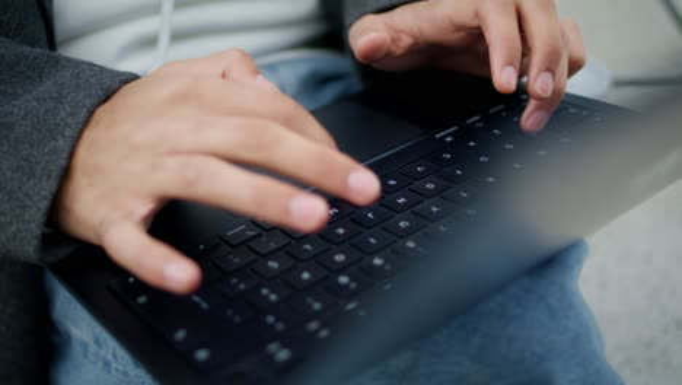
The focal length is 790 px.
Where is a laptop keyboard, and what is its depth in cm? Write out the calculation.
Pixel: (338, 258)
Endpoints: (168, 341), (583, 110)
Span in the image = √((583 - 168)² + (341 - 110)²) = 475 px
Physical span ≈ 25.0 cm
Distance = focal length · physical span / span in the image = 790 · 25.0 / 475 = 41.6 cm
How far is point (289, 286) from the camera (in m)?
0.40
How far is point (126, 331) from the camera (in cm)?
38.6
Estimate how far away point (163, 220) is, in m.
0.47
